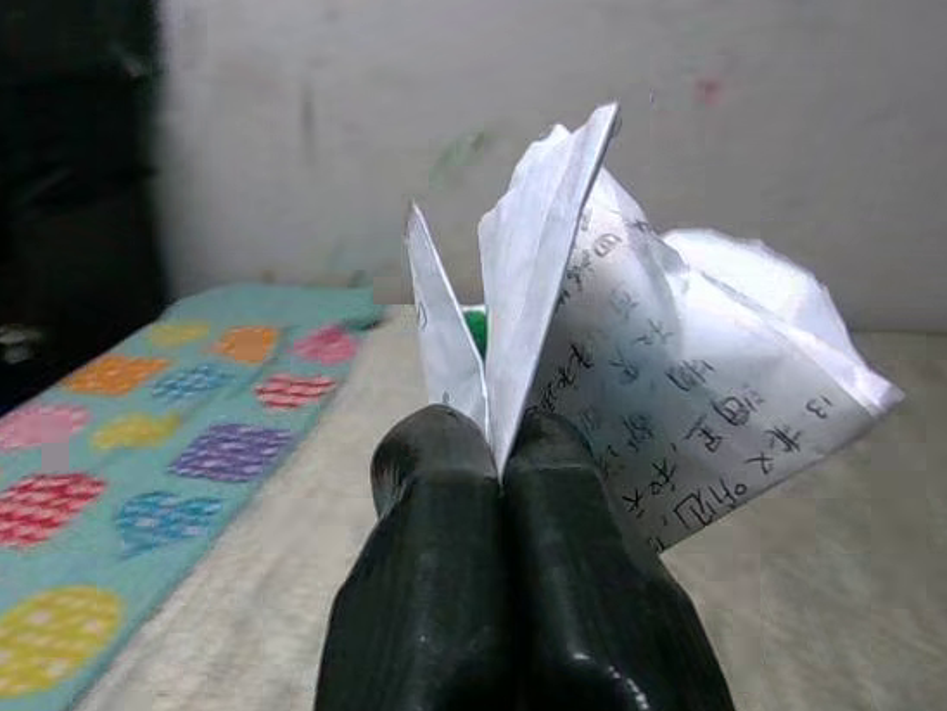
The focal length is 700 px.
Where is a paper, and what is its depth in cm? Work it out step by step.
Position in the image: (707, 371)
Opposite edges: (511, 181), (746, 500)
Apparent size = √((746 - 511)² + (500 - 181)²) = 396 px
True size ≈ 6.1 cm
Distance = focal length · true size / apparent size = 700 · 6.1 / 396 = 10.8 cm
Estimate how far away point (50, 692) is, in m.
0.592
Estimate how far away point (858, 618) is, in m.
0.623
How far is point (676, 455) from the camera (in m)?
0.109
